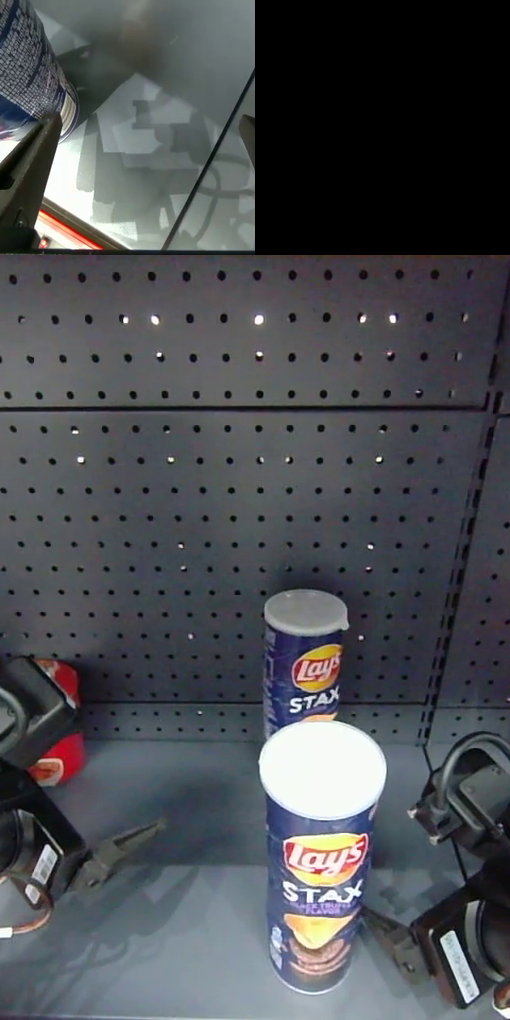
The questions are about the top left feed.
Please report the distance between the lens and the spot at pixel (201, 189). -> 19.2cm.
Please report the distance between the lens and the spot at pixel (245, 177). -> 19.6cm.
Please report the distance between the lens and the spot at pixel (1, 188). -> 7.9cm.
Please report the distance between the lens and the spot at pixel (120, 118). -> 19.9cm.
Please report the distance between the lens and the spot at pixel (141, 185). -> 18.8cm.
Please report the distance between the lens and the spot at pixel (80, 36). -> 21.3cm.
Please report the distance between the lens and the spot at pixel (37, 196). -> 9.2cm.
